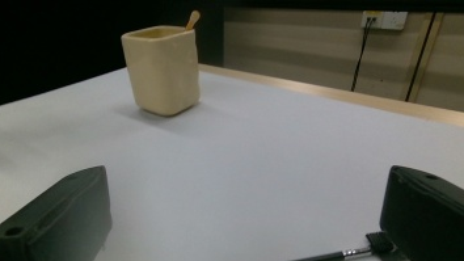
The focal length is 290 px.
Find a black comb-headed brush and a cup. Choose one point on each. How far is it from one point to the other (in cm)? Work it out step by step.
Black comb-headed brush: pixel (380, 245), depth ≈ 20.5 cm
Cup: pixel (159, 47), depth ≈ 36.0 cm
Gap across the image ≈ 28.0 cm
Depth gap = 36.0 - 20.5 = 15.5 cm
Straight-line distance = sqrt(gap across the image^2 + depth gap^2) = sqrt(28.0^2 + 15.5^2) = 32.0 cm
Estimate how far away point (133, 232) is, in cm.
23.6
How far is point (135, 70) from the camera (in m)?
0.396
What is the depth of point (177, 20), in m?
1.135
